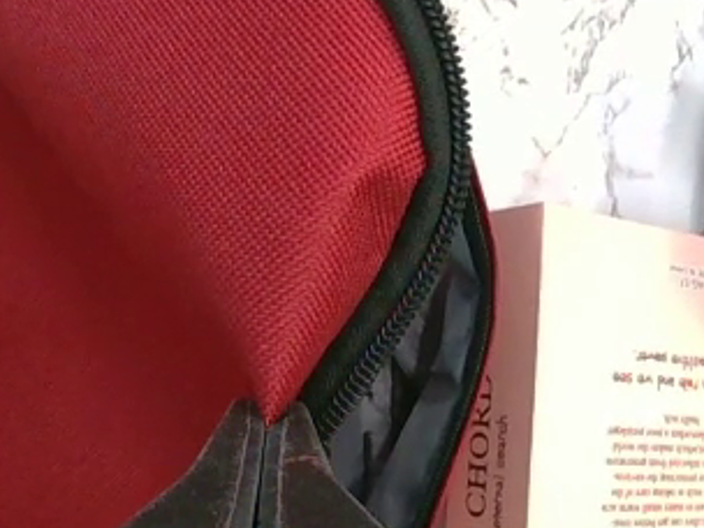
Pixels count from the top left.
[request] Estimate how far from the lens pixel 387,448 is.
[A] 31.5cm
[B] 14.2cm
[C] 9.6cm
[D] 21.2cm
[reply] A
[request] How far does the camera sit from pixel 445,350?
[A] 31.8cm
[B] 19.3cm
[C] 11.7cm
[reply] A
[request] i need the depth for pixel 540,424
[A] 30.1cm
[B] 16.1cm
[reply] A
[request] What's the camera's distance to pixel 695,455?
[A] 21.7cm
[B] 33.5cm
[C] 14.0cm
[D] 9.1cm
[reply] B
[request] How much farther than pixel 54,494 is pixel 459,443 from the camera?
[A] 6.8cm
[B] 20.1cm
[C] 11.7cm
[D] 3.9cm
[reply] C
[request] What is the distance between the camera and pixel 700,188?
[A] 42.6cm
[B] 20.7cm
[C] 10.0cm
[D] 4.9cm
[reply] A
